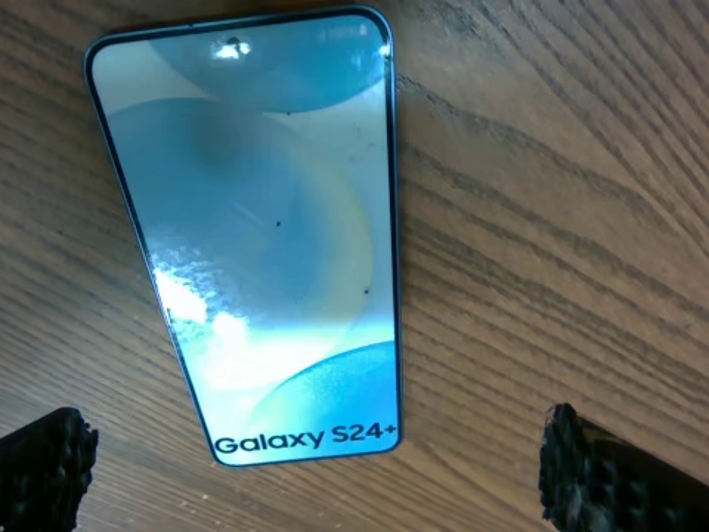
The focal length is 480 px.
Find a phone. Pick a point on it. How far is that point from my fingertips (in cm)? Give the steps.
Where the fingertips would meet: pixel (318, 436), depth: about 9.5 cm
Phone: pixel (244, 102), depth: about 12.0 cm
Forward = object depth - fingertip depth = 12.0 - 9.5 = 2.5 cm
Right of the fingertips: about -1.9 cm
Down from the fingertips: about -7.5 cm
Distance = sqrt(forward^2 + right^2 + down^2) = sqrt(2.5^2 + (-1.9)^2 + (-7.5)^2) = 8.1 cm
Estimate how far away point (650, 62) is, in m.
0.130
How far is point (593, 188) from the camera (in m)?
0.148
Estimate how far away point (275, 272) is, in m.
0.146
